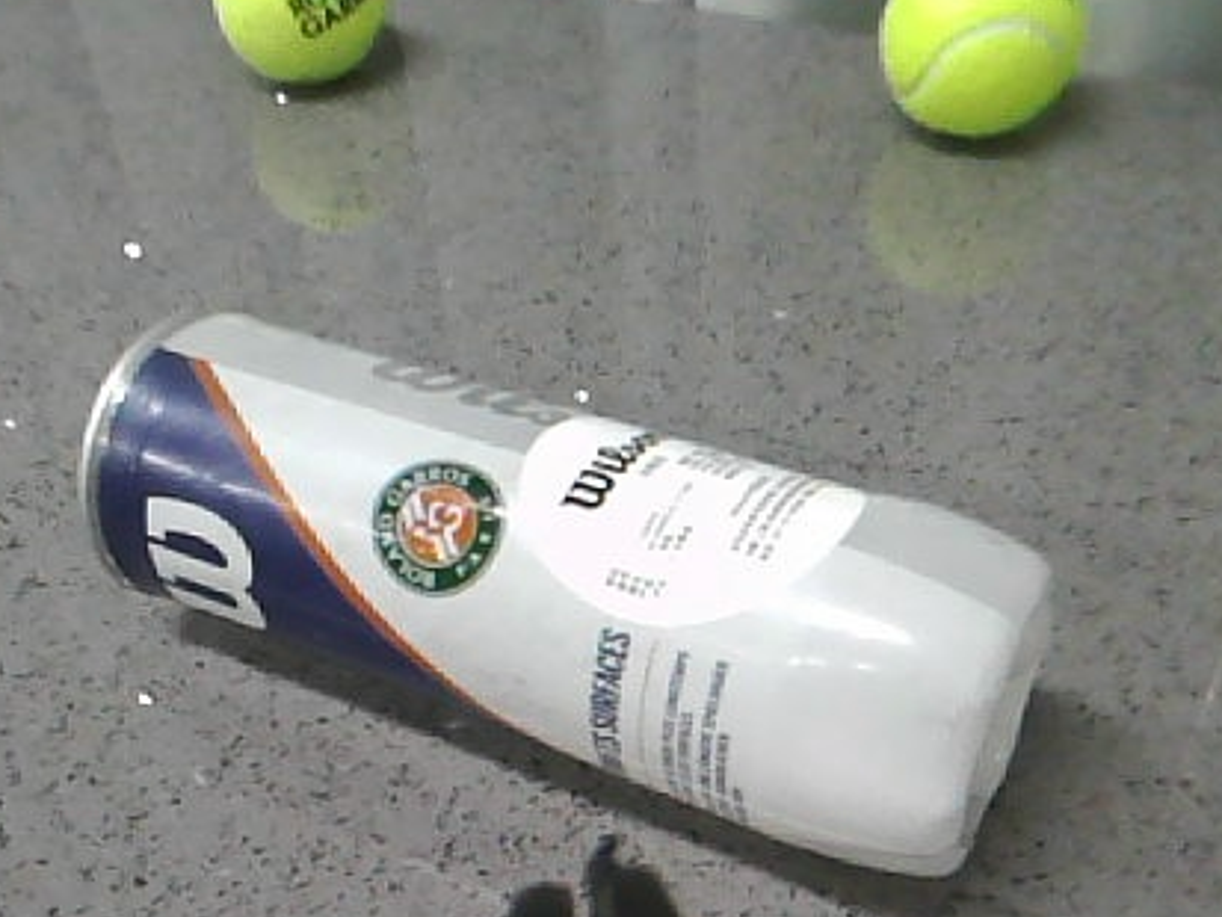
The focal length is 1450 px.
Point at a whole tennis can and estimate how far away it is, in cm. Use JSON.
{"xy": [794, 652], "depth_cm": 27.4}
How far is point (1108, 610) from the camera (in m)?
0.364
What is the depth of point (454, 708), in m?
0.324
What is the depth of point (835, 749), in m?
0.274
